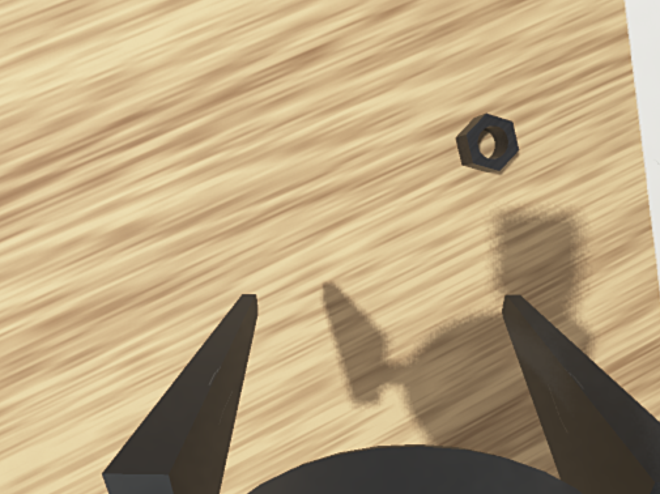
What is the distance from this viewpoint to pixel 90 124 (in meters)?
0.217

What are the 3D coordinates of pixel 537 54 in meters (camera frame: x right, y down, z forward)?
(0.110, -0.102, 0.246)

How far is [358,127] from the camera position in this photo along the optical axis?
236 mm

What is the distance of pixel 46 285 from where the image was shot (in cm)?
22.1

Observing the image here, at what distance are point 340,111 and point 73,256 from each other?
0.476ft

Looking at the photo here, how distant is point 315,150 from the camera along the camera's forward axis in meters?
0.234

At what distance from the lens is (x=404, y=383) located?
254 mm

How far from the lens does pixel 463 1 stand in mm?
237

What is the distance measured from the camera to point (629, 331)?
27.2 centimetres

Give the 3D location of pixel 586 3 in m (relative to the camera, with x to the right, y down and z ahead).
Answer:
(0.137, -0.130, 0.247)

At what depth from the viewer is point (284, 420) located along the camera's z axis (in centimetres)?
24.6

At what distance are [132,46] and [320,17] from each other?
89mm

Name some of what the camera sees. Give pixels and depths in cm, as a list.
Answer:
- nut (499,137): 24.1 cm
